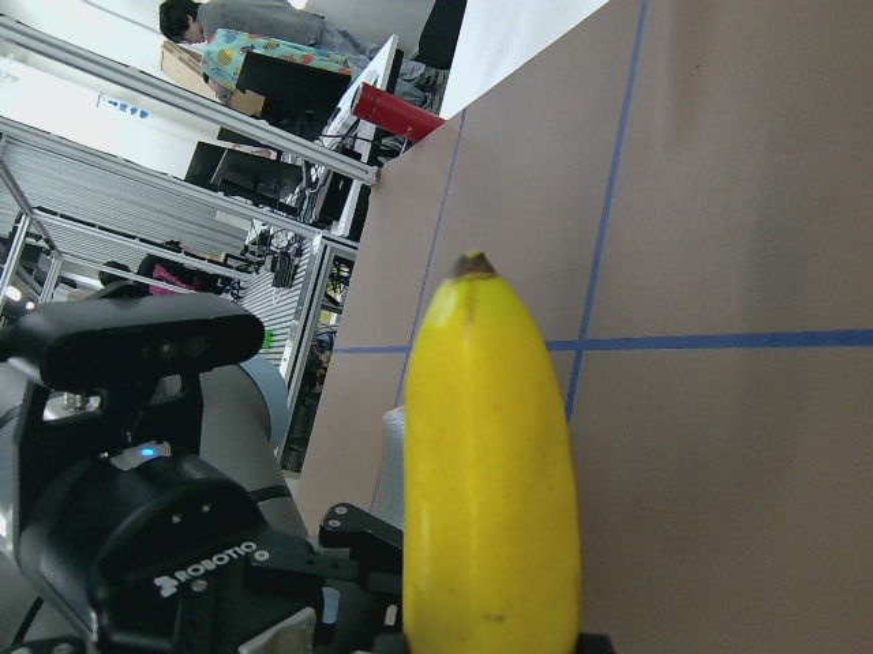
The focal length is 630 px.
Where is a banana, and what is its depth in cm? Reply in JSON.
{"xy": [493, 575], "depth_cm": 13.2}
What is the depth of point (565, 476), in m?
0.14
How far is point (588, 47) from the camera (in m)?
0.71
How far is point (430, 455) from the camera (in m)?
0.14
